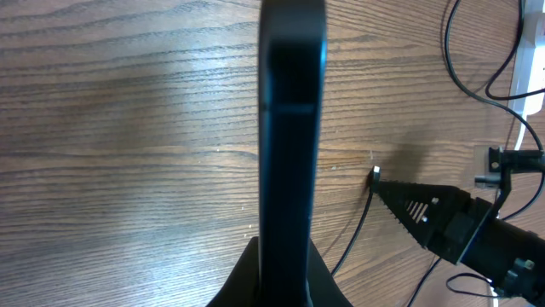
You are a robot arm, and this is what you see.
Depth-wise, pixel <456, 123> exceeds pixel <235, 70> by 161 millimeters.
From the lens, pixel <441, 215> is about 269 millimeters away.
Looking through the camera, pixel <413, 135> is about 369 millimeters away.
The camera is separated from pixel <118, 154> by 218 millimeters.
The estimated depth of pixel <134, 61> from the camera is 210 millimeters.
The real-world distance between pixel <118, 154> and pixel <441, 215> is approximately 297 millimeters.
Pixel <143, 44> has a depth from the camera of 210 millimeters.
